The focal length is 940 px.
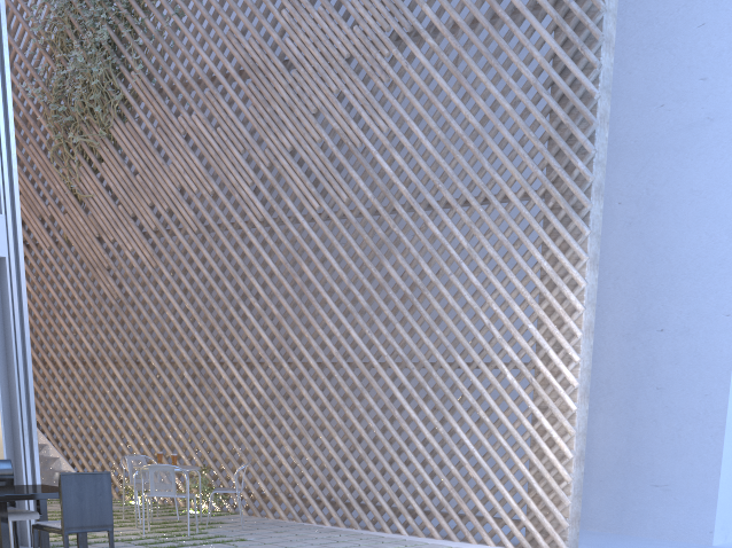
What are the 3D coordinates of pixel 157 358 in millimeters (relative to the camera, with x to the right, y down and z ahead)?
(-1350, 537, 6512)

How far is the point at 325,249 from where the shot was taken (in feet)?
18.5

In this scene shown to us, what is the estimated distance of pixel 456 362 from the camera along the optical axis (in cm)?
509

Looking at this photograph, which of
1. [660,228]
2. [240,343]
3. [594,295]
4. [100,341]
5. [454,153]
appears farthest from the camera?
[100,341]

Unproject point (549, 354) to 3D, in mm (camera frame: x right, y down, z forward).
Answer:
(871, 356, 4708)

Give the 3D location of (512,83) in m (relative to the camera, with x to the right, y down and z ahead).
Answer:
(0.69, -0.82, 5.03)

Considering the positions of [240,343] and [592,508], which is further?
[240,343]

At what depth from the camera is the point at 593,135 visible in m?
4.83

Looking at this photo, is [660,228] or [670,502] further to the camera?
[660,228]

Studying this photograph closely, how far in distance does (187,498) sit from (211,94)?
2.47 m

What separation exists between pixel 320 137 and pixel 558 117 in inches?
54.9

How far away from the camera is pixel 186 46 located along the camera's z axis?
21.3 feet

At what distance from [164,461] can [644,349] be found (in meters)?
3.10

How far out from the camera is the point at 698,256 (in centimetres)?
535

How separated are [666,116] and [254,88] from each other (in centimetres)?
224

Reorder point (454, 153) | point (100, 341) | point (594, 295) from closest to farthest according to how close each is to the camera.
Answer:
point (594, 295) < point (454, 153) < point (100, 341)

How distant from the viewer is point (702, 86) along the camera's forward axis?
550 cm

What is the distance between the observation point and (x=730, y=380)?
5.09 meters

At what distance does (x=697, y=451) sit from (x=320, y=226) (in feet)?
7.84

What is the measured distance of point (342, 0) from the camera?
18.7 ft

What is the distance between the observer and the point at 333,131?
576 centimetres

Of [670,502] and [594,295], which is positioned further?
[670,502]

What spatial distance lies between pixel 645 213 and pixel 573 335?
1180 mm
